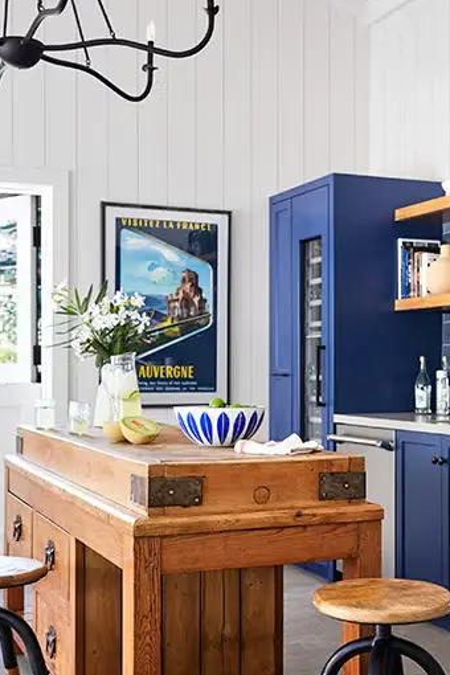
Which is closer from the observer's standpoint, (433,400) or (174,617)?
(174,617)

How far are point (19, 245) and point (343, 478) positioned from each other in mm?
3519

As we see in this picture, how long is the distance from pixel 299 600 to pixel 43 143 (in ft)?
9.15

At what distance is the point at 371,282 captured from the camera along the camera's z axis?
504cm

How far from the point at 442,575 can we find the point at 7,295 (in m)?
2.94

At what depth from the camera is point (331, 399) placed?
4.98 m

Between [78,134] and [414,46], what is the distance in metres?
2.01

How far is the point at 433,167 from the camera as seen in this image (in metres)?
5.39

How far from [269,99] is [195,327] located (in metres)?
1.46

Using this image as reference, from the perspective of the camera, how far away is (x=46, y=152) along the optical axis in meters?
5.22

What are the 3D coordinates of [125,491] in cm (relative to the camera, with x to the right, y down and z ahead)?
(-25, 38, 233)

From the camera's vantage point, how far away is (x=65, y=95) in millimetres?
5275

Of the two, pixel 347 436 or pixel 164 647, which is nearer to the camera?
pixel 164 647

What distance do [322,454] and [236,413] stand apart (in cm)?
31

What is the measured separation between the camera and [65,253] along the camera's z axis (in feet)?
17.2

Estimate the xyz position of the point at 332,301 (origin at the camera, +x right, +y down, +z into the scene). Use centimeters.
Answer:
(56, -19, 498)

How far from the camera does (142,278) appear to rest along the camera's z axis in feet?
17.7

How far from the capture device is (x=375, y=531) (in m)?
2.35

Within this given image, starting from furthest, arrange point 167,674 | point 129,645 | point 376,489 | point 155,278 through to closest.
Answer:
point 155,278
point 376,489
point 167,674
point 129,645

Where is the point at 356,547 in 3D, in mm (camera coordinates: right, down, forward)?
(330, 526, 2343)

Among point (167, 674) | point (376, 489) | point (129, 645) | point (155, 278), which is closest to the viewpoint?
point (129, 645)

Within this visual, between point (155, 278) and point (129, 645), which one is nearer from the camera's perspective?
point (129, 645)

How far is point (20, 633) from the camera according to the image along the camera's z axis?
2.33m
